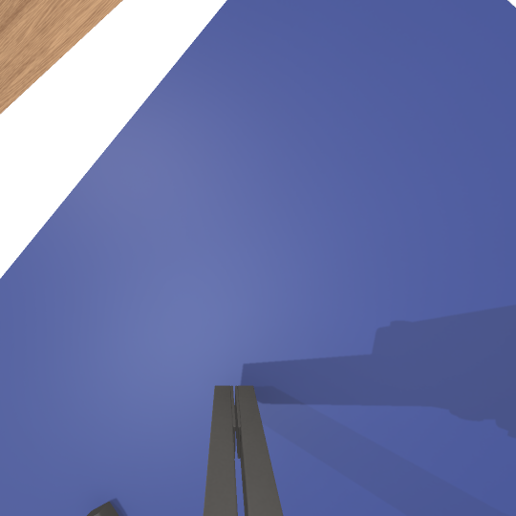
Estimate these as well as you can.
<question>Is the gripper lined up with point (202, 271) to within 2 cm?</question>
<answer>No</answer>
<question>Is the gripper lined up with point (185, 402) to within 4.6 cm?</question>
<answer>Yes</answer>
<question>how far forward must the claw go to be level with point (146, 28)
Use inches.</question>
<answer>1.5 in</answer>
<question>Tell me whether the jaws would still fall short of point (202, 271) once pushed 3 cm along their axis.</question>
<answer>No</answer>
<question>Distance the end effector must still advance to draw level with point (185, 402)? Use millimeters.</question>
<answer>14 mm</answer>
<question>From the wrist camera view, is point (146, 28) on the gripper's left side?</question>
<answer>Yes</answer>
